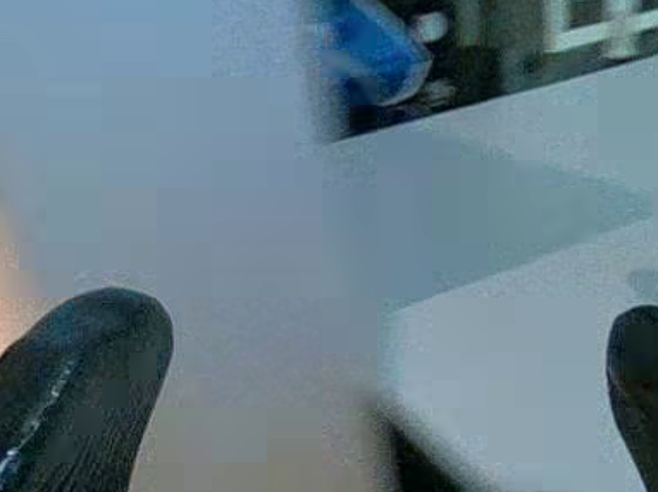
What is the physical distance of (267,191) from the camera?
199 mm

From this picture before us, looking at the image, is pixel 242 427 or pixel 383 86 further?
pixel 383 86

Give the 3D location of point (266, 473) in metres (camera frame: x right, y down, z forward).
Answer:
(-0.021, 0.079, 0.237)

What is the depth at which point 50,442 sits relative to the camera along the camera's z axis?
0.212ft

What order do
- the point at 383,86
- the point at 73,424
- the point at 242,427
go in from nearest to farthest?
the point at 73,424, the point at 242,427, the point at 383,86

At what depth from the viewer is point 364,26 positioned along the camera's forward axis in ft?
3.048

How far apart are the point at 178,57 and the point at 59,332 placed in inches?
4.45

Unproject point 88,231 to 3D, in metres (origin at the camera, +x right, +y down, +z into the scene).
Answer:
(-0.062, -0.004, 0.181)

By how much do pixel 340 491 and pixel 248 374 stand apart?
0.071 m

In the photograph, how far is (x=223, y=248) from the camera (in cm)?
19.9

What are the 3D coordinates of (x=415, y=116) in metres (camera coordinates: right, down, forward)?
(0.121, -0.178, 0.966)

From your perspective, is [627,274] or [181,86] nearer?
[181,86]

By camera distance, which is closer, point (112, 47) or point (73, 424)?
point (73, 424)

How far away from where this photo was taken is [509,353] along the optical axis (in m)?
0.365

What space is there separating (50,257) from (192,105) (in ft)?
0.175

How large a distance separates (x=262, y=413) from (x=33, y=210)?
3.84 inches

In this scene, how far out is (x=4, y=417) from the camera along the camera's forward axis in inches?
2.54

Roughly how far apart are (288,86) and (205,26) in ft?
0.090

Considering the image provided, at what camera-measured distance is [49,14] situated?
0.160 m

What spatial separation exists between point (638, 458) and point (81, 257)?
5.57 inches

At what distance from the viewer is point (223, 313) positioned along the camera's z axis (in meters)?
0.207

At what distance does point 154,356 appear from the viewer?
3.74 inches

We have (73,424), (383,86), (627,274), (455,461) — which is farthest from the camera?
(383,86)
